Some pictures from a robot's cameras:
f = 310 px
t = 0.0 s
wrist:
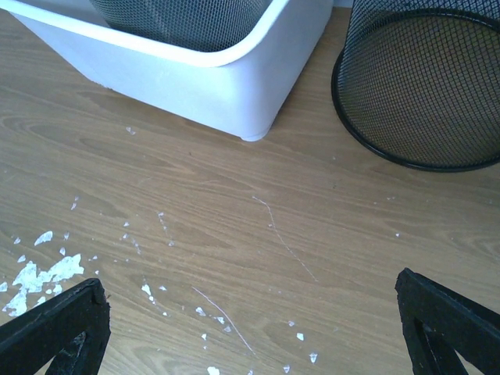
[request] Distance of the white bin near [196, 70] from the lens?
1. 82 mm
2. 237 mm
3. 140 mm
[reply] 2
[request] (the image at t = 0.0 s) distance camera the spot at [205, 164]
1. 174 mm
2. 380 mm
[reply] 2
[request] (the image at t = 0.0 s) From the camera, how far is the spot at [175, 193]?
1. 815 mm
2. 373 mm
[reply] 2
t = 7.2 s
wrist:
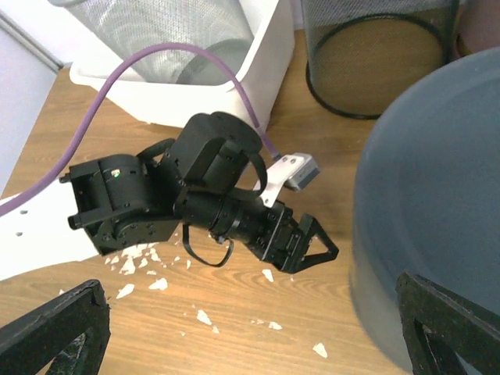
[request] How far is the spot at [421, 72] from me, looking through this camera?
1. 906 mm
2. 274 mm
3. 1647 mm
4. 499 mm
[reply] 4
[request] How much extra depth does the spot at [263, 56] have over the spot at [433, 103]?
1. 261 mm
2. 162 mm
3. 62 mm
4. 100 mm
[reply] 1
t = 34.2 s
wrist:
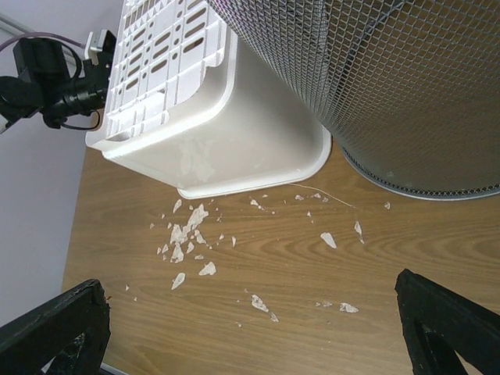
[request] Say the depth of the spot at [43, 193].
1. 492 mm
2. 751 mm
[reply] 2
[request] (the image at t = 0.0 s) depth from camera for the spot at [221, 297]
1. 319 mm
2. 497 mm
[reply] 1
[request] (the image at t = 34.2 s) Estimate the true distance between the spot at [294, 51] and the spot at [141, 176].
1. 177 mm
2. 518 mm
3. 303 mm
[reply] 2
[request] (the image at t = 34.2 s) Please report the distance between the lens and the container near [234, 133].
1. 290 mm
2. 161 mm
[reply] 1
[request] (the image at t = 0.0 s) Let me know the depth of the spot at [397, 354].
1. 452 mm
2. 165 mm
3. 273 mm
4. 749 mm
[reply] 3
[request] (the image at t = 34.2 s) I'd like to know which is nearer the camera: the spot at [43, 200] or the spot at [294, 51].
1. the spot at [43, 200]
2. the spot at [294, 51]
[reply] 2
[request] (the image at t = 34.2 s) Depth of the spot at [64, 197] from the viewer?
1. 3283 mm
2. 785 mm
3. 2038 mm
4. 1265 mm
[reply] 2
